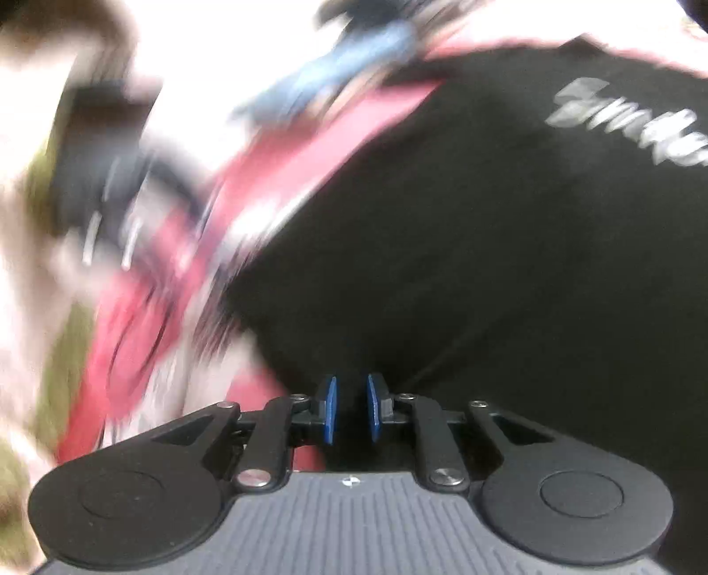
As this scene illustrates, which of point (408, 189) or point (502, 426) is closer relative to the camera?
point (502, 426)

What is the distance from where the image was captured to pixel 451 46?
0.423 metres

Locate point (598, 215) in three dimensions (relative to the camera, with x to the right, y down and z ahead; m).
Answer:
(0.141, -0.050, 0.146)

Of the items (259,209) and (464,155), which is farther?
(259,209)

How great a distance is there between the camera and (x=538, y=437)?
67 millimetres

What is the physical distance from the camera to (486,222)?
0.601 ft

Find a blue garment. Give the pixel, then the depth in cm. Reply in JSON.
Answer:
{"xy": [354, 58], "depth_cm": 38.6}

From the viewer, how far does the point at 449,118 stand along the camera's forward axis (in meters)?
0.268

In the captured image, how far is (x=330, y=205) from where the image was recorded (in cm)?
27.1

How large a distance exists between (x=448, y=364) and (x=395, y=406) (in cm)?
5.9

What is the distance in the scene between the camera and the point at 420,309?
0.173 metres

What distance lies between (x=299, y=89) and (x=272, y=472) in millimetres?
436

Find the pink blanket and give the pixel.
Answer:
(130,321)

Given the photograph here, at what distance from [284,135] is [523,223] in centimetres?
36.8

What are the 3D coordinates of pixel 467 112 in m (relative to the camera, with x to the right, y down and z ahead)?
(0.110, -0.179, 0.263)

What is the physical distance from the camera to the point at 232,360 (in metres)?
0.227

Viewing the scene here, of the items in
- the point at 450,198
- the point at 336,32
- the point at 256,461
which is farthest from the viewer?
the point at 336,32

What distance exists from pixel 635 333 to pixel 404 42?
52.1cm

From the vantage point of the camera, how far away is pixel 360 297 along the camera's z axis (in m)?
0.198
